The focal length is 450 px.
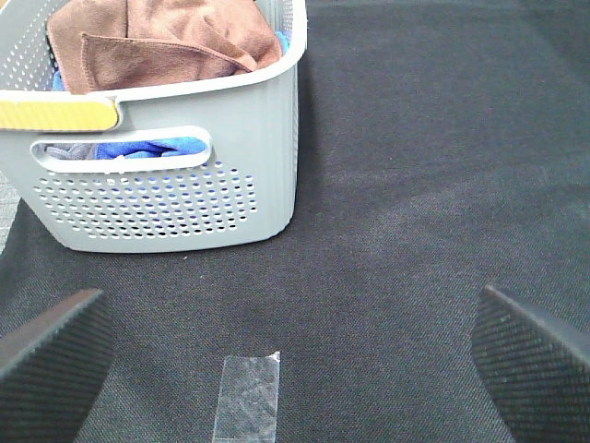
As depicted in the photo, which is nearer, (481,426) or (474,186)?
(481,426)

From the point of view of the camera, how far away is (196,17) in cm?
48.7

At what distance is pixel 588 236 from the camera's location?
0.423 meters

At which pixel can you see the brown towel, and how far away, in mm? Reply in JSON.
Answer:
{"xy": [166, 37], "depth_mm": 477}

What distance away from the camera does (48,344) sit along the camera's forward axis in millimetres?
91

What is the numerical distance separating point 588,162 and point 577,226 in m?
0.093

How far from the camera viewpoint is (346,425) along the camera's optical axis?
0.329 meters

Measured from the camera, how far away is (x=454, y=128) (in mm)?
527

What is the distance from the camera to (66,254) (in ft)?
1.424

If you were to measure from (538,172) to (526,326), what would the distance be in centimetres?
43.5

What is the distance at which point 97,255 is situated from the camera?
43.3 centimetres

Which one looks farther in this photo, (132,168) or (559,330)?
(132,168)

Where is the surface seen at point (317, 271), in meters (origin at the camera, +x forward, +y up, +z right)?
(0.412, -0.064, 0.022)

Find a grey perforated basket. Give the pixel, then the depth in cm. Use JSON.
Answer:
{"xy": [184, 194], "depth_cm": 36.2}

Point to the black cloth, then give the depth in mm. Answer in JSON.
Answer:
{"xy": [415, 185], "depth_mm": 474}

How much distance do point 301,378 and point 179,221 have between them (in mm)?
162

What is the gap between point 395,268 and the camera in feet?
1.349

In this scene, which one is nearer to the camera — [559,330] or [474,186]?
[559,330]

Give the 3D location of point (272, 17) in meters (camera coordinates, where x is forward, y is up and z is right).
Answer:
(0.605, 0.242, -0.028)

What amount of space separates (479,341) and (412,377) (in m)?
0.252
